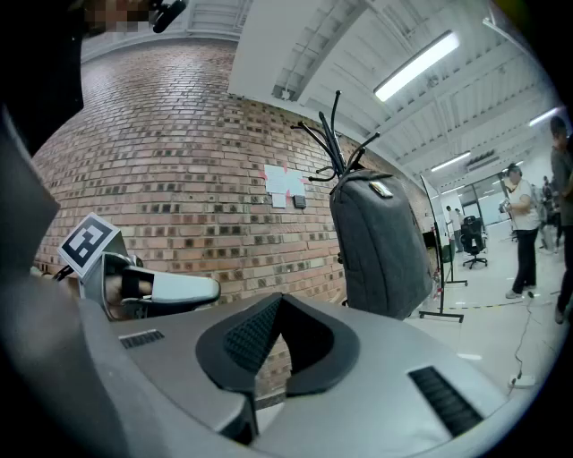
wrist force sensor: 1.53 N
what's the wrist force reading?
1.53 N

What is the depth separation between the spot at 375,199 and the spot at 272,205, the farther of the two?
~54.7 cm.

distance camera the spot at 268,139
~92.8 cm.

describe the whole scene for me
A wrist-level fisheye view shows a grey gripper with dark jaws in front of a brick wall with papers stuck on it. A dark grey bag stands upright to the right of the jaws, with black strap-like pieces sticking up behind it. Further right is a bright white room with people standing, an office chair and strip lights on the ceiling.

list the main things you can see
Gripper, dark grey bag, brick wall, papers, office chair, people, ceiling lights

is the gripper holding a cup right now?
No, no cup in the jaws

